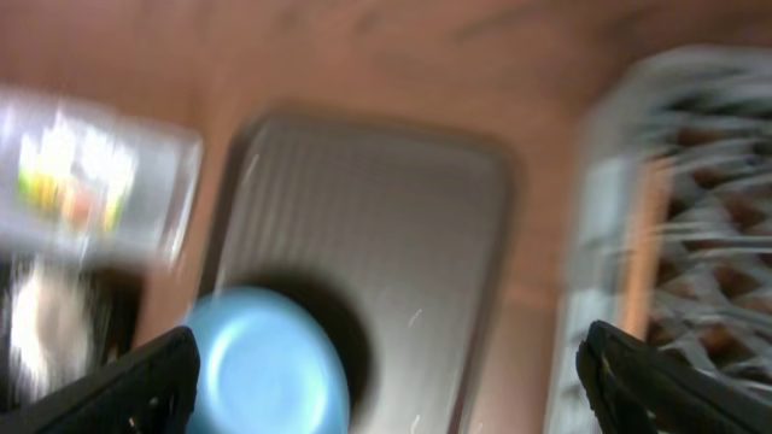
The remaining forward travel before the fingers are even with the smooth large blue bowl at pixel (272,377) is 225mm.
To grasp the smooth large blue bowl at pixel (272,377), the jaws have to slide left.
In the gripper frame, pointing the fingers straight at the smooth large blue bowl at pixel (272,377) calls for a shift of 116mm left and 250mm down.
